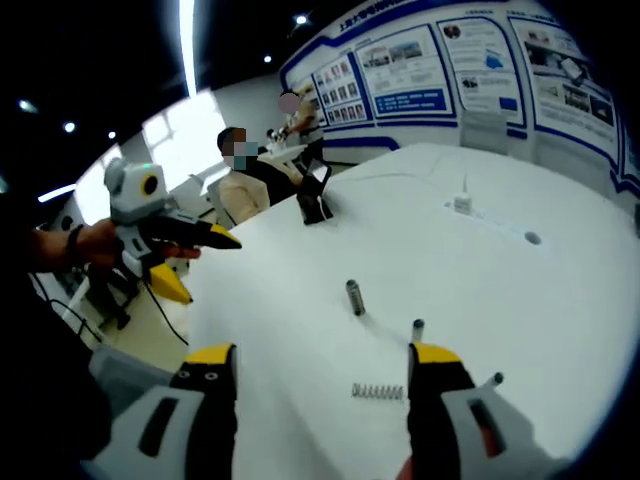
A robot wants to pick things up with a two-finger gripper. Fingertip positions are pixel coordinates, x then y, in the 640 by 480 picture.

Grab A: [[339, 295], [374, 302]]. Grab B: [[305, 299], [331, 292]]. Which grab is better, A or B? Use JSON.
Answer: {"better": "A", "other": "misses"}

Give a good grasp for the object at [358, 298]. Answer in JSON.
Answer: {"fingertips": [[342, 304], [369, 295]]}

